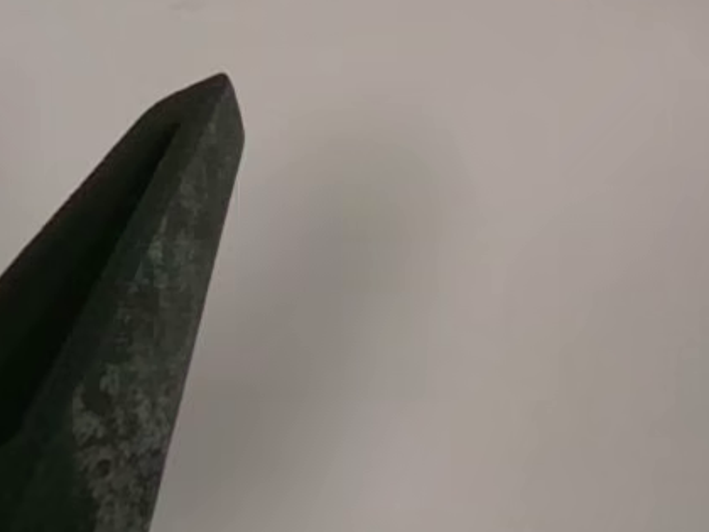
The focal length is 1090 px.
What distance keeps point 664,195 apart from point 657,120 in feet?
0.061

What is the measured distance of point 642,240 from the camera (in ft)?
0.824

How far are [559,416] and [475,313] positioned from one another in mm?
30

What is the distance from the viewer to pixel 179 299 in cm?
11.0

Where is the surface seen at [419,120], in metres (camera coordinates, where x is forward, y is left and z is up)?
(0.258, -0.016, 0.034)

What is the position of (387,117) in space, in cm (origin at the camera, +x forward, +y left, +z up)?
(25.8, -0.8, 3.5)

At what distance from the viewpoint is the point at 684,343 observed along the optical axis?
0.810 feet

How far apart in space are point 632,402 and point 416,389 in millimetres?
49

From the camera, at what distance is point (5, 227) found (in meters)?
0.257

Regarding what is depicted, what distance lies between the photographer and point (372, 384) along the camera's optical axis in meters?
0.249

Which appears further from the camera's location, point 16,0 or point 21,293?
point 16,0

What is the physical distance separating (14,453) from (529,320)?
180mm

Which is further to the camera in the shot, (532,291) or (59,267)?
(532,291)

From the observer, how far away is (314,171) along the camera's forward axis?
10.11 inches

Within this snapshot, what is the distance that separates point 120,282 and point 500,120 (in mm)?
174

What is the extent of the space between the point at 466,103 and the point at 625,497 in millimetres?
98

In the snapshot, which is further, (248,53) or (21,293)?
(248,53)

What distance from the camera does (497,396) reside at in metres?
0.247

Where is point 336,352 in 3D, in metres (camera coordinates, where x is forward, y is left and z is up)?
(0.250, 0.003, -0.019)

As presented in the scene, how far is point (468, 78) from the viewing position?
25.9cm

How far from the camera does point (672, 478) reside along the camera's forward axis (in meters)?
0.242
